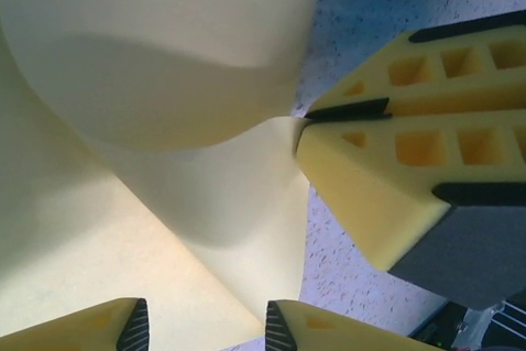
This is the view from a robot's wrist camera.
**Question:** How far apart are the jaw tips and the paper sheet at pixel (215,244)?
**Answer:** ~1.5in

